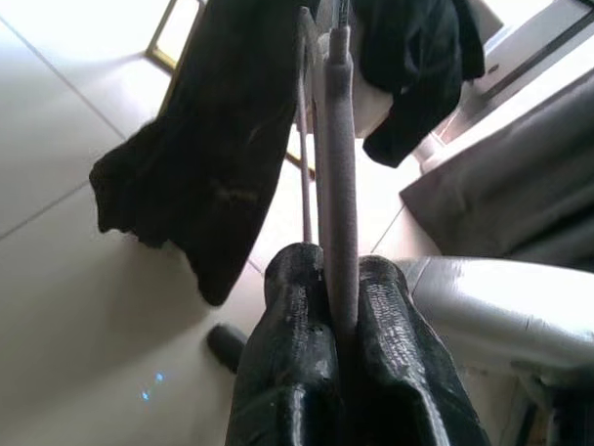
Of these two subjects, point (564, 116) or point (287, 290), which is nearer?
point (287, 290)

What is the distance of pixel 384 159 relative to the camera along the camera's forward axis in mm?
726

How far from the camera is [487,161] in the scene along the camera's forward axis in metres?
1.003

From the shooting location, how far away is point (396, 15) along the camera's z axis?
0.521 meters

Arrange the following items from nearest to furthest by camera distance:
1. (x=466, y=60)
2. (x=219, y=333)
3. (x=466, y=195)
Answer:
(x=466, y=60), (x=219, y=333), (x=466, y=195)

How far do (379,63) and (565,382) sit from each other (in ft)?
1.393

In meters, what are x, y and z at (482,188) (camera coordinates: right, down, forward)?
(0.482, -0.089, 1.029)

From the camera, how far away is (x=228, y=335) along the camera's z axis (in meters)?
0.802

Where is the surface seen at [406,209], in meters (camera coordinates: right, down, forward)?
(0.327, -0.038, 1.182)

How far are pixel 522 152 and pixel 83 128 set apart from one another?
3.252 ft

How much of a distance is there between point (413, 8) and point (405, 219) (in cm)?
71.3

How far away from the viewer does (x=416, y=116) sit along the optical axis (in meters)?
0.641

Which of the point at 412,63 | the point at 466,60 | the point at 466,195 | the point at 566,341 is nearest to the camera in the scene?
the point at 566,341

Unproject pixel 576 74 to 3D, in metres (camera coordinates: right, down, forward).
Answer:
(0.638, -0.338, 0.902)

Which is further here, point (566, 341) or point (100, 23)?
point (100, 23)

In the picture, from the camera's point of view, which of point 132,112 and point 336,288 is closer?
point 336,288

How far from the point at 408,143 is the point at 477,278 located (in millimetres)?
401

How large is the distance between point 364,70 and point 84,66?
651 millimetres

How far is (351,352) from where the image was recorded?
0.212 feet

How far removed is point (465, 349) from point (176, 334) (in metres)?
0.614

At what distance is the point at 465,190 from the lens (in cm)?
105.9

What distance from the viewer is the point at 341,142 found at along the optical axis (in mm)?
65

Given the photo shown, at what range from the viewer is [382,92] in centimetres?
56.8
